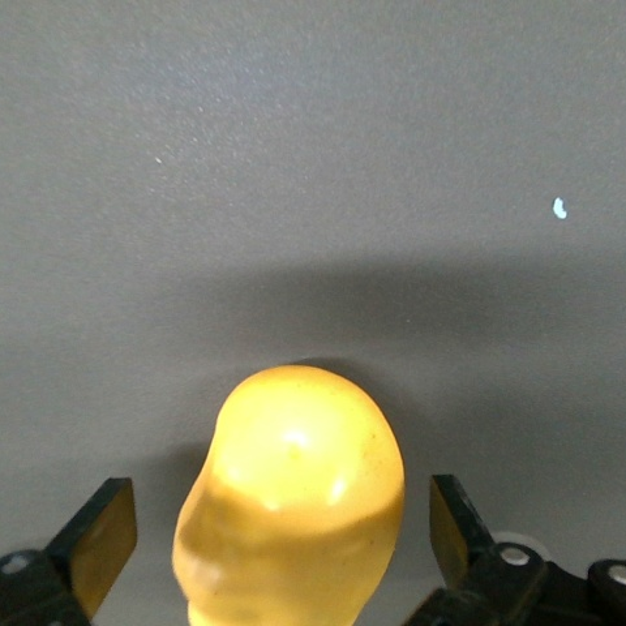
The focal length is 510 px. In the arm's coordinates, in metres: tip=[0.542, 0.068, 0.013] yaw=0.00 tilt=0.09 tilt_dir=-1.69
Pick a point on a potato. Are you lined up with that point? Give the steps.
Potato: pixel (292, 501)
Where the gripper would land: (284, 509)
Error right in the image ~ 0.005 m
Error up in the image ~ 0.021 m
Image right, in the arm's axes = (cos(yaw), sin(yaw)) = (cos(0.00), sin(0.00)) = (1.000, 0.000)
Image up, in the arm's axes = (-sin(yaw), cos(yaw)) = (0.000, 1.000)
Move = error right * image right + error up * image up = 0.005 * (1.000, 0.000) + 0.021 * (0.000, 1.000) = (0.005, 0.021) m
Goal = tip + move = (0.542, 0.068) + (0.005, 0.021) = (0.547, 0.089) m
Distance to move = sqrt(0.005**2 + 0.021**2) = 0.022 m
Lined up (within 0.02 m)? 0.022 >= 0.02, so no
